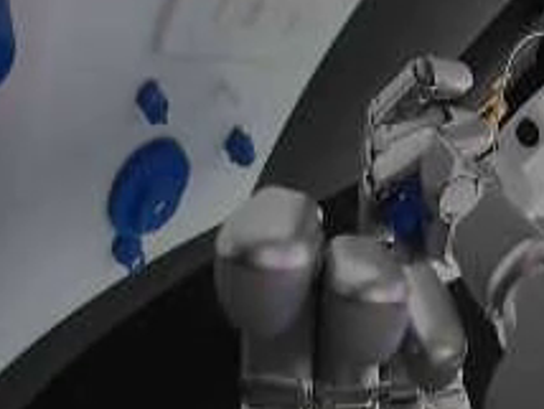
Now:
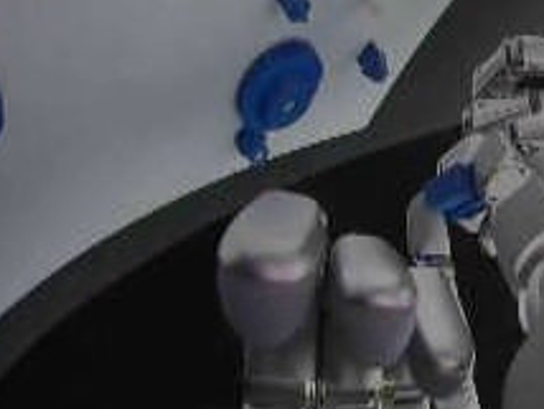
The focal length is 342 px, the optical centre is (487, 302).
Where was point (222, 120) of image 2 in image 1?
[96, 232]
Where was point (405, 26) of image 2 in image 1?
[267, 108]
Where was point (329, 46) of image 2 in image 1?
[193, 141]
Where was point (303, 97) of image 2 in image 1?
[174, 195]
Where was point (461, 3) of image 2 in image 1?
[322, 76]
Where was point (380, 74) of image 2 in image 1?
[248, 159]
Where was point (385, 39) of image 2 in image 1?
[249, 123]
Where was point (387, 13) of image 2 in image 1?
[248, 99]
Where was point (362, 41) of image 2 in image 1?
[226, 130]
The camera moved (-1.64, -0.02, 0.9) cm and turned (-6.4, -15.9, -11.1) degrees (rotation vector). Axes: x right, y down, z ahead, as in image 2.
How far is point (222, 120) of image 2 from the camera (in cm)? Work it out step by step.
Match in image 1: (96, 232)
Lens distortion: too large to triangulate
Depth by eye ≈ 17.1 cm
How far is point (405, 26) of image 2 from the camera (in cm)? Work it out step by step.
Match in image 1: (267, 108)
Lens distortion: too large to triangulate
Depth by eye ≈ 24.8 cm
